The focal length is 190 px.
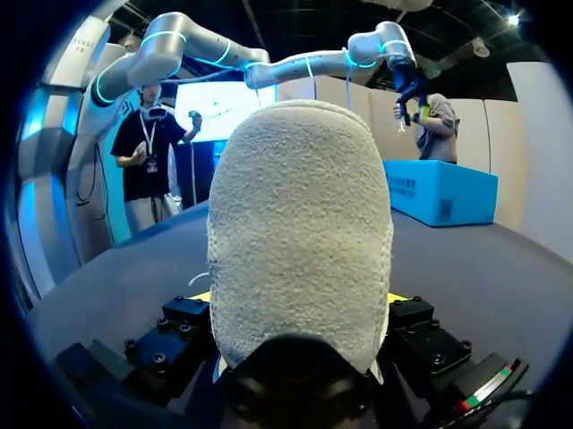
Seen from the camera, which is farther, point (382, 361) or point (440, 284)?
point (440, 284)

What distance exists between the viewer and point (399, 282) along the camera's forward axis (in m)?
0.167

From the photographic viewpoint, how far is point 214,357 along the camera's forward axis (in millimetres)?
63

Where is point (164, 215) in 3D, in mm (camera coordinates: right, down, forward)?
(-930, -29, 1061)

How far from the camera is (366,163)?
0.061 m

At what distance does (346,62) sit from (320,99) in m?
1.272

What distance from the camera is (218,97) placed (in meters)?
1.417

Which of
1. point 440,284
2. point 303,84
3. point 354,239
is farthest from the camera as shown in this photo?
point 303,84

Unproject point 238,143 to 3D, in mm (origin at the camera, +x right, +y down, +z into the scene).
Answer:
(-21, -27, 61)

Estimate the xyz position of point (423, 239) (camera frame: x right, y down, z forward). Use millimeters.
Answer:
(214, 33, 274)

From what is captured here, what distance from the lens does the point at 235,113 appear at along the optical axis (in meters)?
1.542

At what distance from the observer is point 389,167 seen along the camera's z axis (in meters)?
0.513

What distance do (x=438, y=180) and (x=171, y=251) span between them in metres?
0.501

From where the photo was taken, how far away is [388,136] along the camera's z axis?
177.6 centimetres

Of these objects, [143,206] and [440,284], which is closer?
[440,284]

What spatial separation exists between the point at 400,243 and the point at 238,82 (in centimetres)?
198.9

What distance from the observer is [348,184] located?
0.058 meters

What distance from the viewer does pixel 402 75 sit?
0.352m

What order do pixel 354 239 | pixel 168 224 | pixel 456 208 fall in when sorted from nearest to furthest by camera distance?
pixel 354 239
pixel 456 208
pixel 168 224

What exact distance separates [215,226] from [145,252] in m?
0.275

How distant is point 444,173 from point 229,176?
0.409m

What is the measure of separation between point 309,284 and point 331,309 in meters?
0.011

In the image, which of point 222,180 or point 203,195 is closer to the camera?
point 222,180
